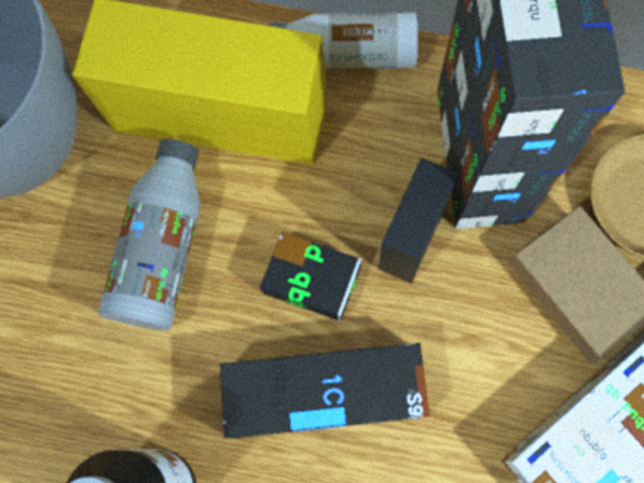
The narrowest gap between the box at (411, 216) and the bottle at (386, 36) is 100 mm.
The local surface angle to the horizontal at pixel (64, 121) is 79 deg.
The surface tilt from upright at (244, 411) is 90 deg.
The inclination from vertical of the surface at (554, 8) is 90 deg.
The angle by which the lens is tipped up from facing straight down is 15 deg.
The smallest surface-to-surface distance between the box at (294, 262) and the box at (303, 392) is 26 mm.
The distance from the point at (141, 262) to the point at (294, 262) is 107 mm.
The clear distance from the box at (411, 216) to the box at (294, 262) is 13 mm.
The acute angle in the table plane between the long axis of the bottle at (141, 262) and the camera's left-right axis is 79 deg.
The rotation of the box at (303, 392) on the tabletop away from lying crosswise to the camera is 5 deg.
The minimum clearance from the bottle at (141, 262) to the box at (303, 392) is 47 mm.
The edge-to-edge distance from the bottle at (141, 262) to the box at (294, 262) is 57 mm.
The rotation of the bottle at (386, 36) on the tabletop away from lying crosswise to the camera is 0 deg.
